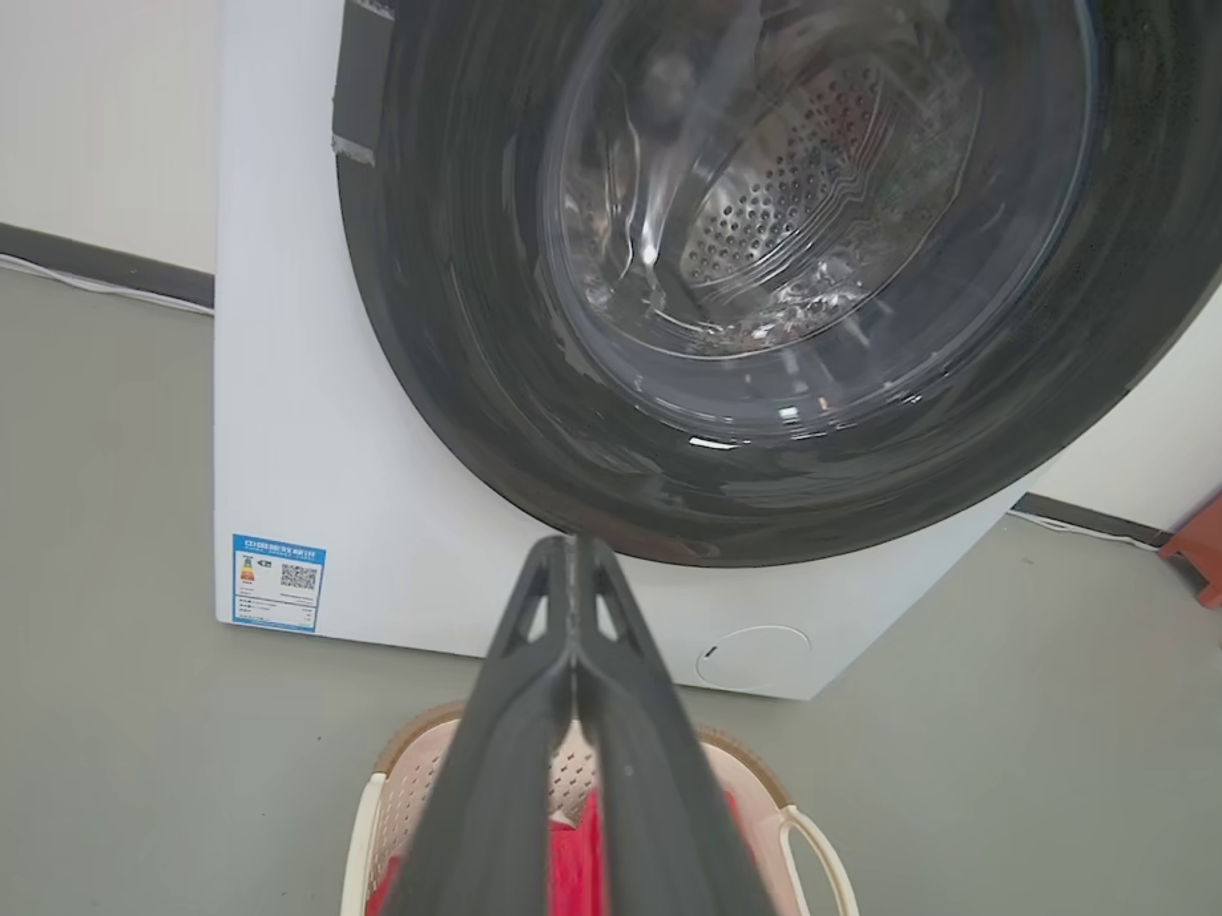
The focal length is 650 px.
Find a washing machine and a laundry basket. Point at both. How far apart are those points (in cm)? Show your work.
Washing machine: pixel (704, 274), depth ≈ 40.6 cm
Laundry basket: pixel (396, 793), depth ≈ 38.3 cm
Difference in the image plane ≈ 36.8 cm
Depth difference = 40.6 - 38.3 = 2.3 cm
Straight-line distance = √(difference in the image plane² + depth difference²) = √(36.8² + 2.3²) = 36.9 cm
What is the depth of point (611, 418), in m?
0.411
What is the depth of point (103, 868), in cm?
40.5
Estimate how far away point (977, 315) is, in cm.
40.0
